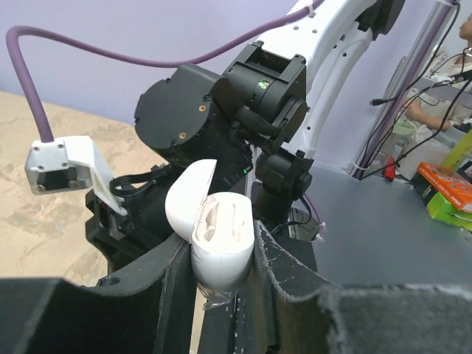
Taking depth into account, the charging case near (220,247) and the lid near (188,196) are 2cm apart.
